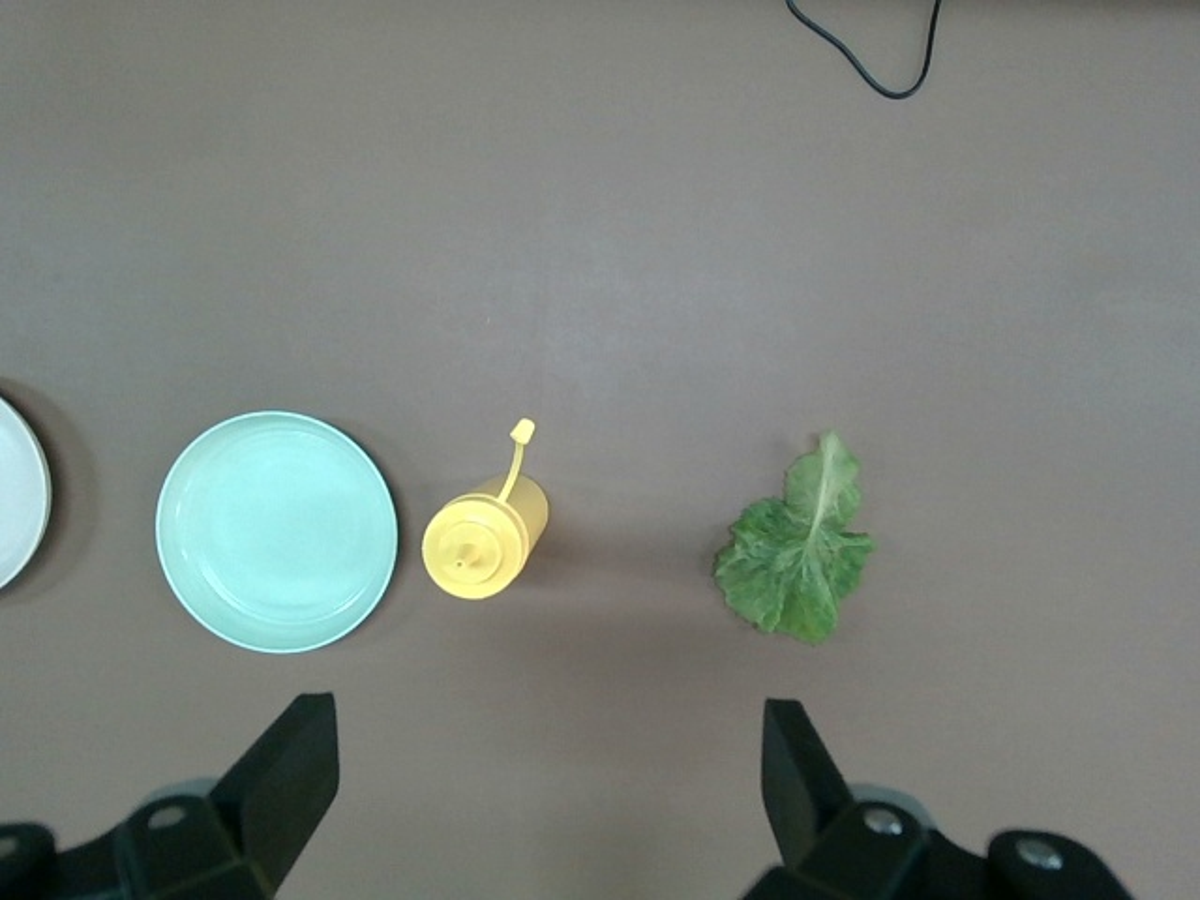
At full length, the lettuce leaf measures close to 16 centimeters.
The lettuce leaf is approximately 10 centimeters in width.
From where the picture was taken, the lettuce leaf is about 59 centimeters away.
